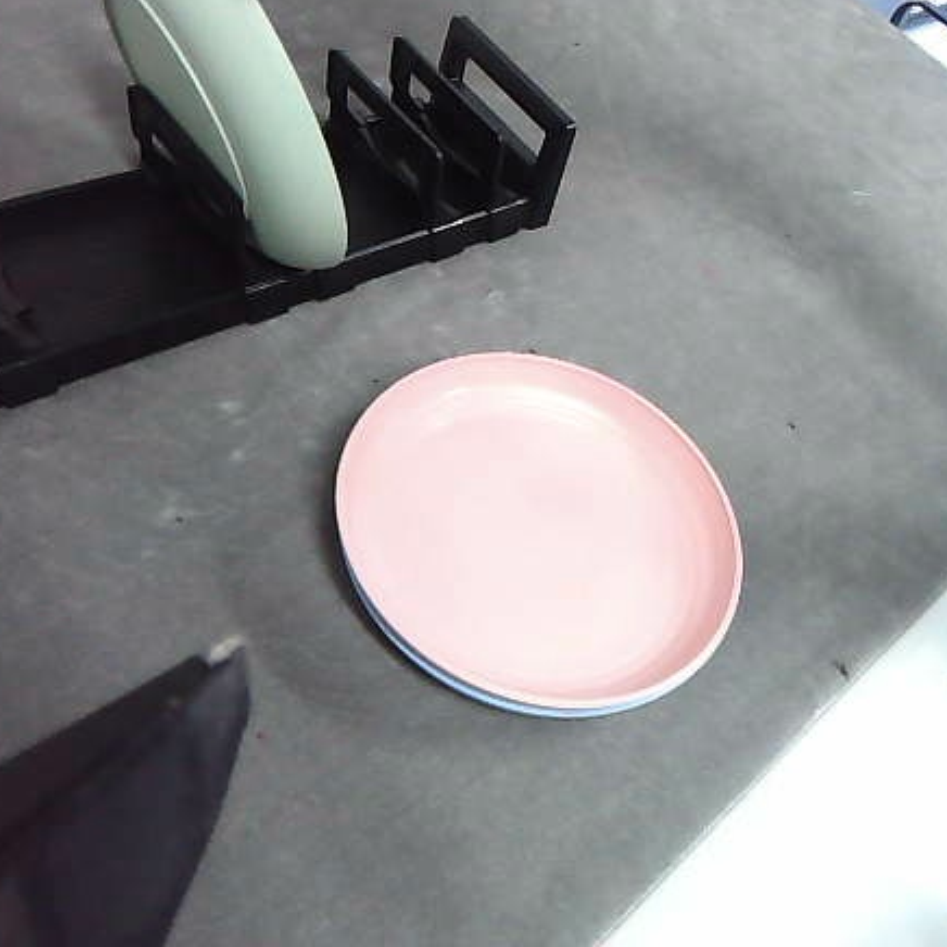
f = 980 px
1. What's the 3D distance the rack @ (72, 298) to the green plate @ (211, 79)? (in metres)
They're about 0.16 metres apart.
2. To pick up the pink plate @ (541, 526), how wide is it across? (in metres)
0.20 metres, roughly.
3. nearer the camera? the green plate @ (211, 79) or the rack
The green plate is nearer.
